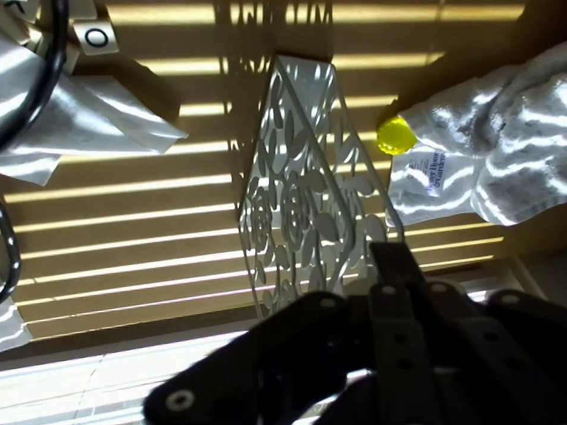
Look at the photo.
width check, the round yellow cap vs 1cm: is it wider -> Yes
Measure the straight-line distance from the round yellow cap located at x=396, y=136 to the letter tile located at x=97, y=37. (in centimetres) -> 21.2
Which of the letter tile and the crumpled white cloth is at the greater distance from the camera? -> crumpled white cloth
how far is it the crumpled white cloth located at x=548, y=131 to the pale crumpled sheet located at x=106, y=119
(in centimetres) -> 31.1
